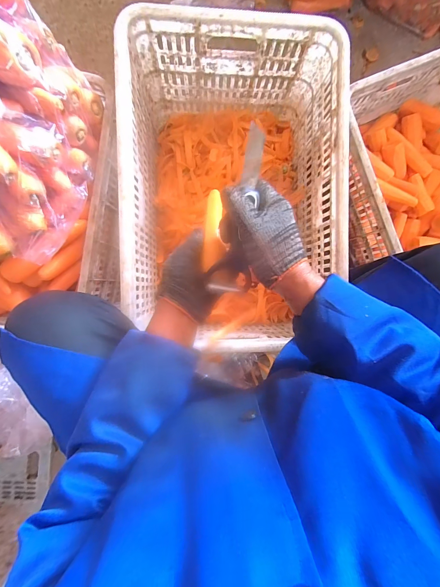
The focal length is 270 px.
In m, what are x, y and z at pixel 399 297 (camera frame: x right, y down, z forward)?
(0.256, 0.006, 0.379)

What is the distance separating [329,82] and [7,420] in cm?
100.3

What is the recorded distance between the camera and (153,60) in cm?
56.9

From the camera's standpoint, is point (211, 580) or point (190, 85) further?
point (190, 85)

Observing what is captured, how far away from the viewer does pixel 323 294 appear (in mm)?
297

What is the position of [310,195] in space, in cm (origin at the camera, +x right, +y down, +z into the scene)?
(21.5, -23.2, 63.2)

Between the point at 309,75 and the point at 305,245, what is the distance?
1.230 feet

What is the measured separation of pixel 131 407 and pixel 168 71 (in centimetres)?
68.4

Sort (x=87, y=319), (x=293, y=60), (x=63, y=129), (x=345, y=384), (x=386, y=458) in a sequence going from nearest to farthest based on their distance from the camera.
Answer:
(x=386, y=458)
(x=345, y=384)
(x=87, y=319)
(x=63, y=129)
(x=293, y=60)

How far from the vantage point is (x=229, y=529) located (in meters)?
0.163

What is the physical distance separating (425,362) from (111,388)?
336 millimetres

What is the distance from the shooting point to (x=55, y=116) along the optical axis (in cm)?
40.8

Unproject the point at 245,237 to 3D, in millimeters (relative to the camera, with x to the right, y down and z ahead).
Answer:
(30, -63, 301)

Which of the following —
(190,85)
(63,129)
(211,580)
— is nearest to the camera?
(211,580)

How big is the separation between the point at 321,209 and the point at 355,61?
643 mm

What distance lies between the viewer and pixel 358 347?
285 mm

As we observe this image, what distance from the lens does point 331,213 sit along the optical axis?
0.527m

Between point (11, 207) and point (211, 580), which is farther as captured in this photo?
point (11, 207)

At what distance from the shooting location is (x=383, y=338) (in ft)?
0.954

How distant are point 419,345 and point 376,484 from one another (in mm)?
172

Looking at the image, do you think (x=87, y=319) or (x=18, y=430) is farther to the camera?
(x=18, y=430)

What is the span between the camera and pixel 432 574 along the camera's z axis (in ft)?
0.409

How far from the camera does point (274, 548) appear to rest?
0.499 feet
